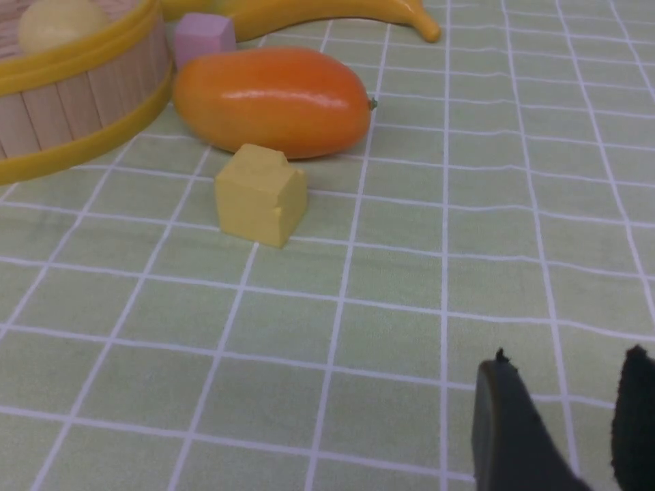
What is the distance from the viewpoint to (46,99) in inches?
13.10

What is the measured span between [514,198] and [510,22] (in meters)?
0.237

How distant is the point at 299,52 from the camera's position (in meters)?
0.355

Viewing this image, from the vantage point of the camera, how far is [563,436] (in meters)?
0.235

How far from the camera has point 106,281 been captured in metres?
0.294

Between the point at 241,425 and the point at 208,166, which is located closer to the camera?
the point at 241,425

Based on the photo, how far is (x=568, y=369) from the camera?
25.8cm

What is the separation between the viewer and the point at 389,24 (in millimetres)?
512

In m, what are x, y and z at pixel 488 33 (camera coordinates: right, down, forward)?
(0.129, -0.170, 0.502)

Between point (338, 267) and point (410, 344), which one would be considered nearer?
point (410, 344)

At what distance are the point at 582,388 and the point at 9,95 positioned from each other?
307mm

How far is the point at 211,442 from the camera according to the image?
23.1 cm

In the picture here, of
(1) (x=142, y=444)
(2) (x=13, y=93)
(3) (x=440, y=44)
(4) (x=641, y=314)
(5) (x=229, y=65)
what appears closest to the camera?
(1) (x=142, y=444)

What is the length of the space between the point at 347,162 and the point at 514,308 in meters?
0.137

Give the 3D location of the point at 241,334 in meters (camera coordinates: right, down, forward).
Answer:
(-0.038, 0.039, 0.270)

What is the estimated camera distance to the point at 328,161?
369 millimetres

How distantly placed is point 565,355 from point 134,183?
0.241 m

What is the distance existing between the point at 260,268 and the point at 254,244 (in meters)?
0.018

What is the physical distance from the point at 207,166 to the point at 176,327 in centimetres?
12.3

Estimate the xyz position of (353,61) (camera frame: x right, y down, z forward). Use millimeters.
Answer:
(19, -137, 464)

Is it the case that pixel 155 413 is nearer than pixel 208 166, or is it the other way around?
pixel 155 413

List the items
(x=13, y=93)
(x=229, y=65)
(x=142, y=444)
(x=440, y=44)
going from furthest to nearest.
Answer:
(x=440, y=44) > (x=229, y=65) > (x=13, y=93) > (x=142, y=444)

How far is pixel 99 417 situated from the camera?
239 mm
